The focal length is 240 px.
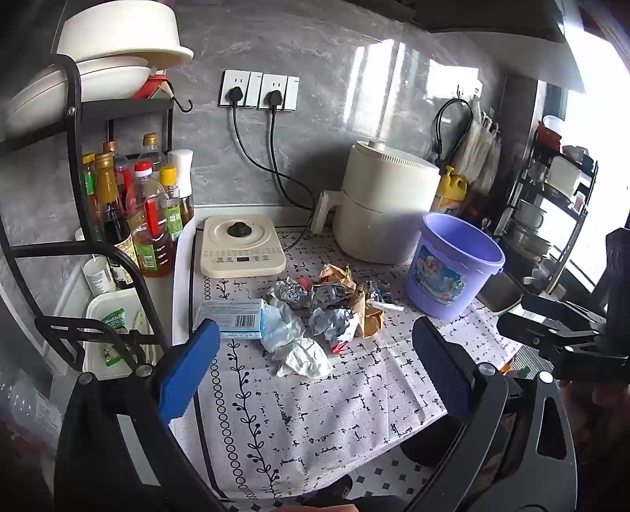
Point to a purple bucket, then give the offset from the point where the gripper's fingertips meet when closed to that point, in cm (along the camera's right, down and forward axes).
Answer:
(453, 264), offset (23.6, -1.4, 23.2)

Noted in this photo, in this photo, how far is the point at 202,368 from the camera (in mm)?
91

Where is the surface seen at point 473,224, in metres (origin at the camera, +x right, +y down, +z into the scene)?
(0.645, -0.114, 0.830)

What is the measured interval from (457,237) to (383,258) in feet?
0.611

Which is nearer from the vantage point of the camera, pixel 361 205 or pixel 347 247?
pixel 361 205

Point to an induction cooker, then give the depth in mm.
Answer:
[242,246], 491 mm

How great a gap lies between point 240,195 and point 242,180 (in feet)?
0.140

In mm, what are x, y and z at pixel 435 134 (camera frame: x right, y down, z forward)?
(400, -389, 664)

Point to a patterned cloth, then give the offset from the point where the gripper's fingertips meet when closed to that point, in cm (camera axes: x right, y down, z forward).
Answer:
[315,401], offset (0.1, 16.1, 14.4)

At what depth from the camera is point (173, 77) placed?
0.357 m

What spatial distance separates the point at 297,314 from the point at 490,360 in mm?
396

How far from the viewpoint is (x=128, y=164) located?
38.4cm

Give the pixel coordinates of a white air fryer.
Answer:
[388, 208]

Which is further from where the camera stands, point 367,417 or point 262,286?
point 262,286

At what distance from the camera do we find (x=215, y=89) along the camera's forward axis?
413 millimetres

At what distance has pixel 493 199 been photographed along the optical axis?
760 millimetres

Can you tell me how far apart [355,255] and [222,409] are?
0.425 m

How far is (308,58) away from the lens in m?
0.435

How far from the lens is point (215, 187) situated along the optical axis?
55.1cm

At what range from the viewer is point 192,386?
3.16 inches

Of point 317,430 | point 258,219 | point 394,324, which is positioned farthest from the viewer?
point 258,219

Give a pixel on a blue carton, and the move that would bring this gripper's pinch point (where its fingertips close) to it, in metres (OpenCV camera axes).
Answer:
(232,319), offset (-0.117, 0.062, 0.196)
